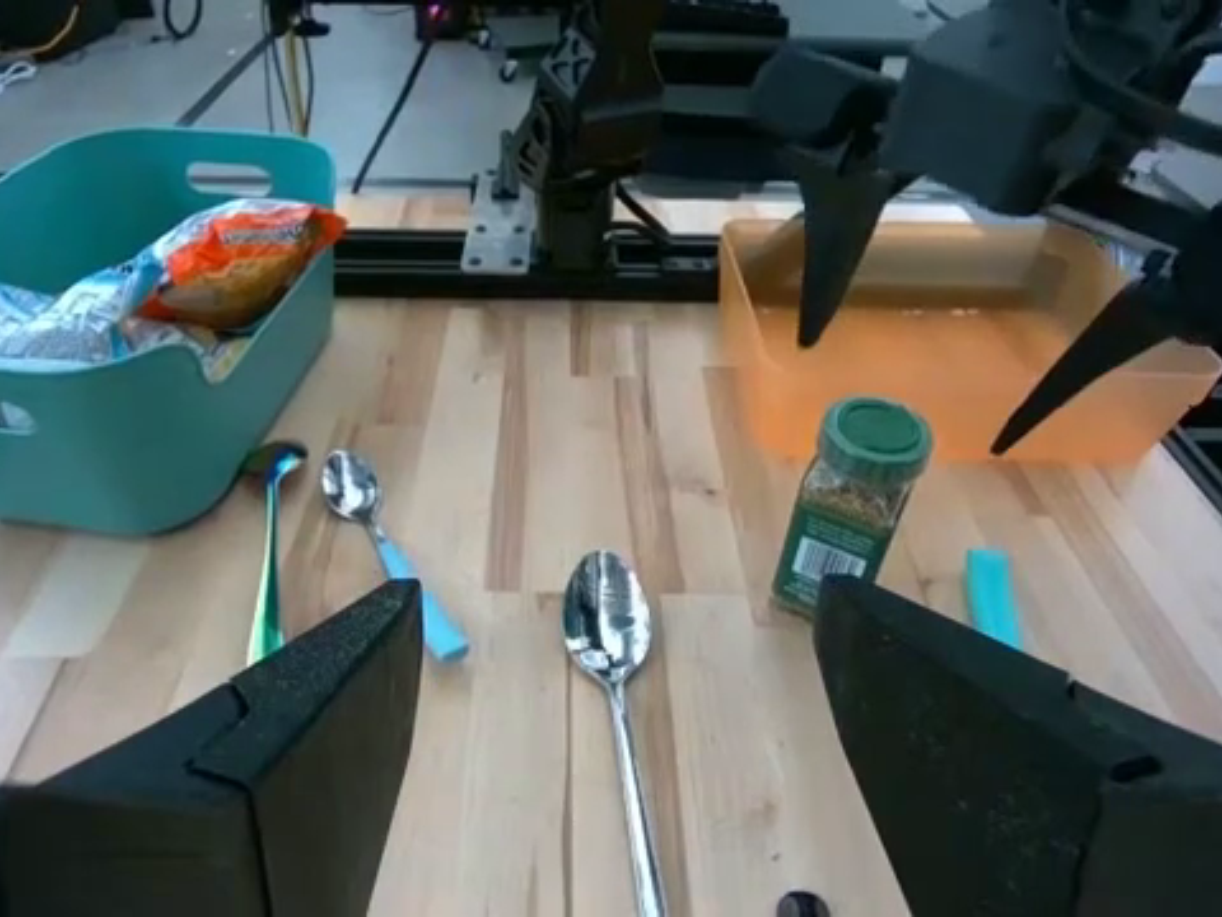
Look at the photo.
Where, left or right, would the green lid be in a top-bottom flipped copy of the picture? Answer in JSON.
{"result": "right"}
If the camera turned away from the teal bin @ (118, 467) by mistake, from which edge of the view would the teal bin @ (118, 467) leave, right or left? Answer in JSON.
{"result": "left"}
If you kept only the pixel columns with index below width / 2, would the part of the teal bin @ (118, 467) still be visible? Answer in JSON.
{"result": "yes"}
